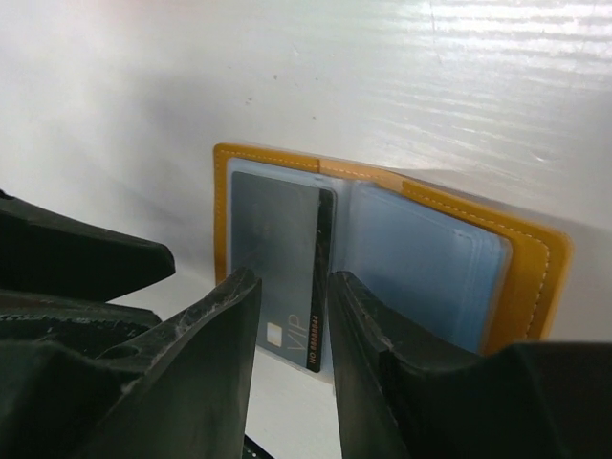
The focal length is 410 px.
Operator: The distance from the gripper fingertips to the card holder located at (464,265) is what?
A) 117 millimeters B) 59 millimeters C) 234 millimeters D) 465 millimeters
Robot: B
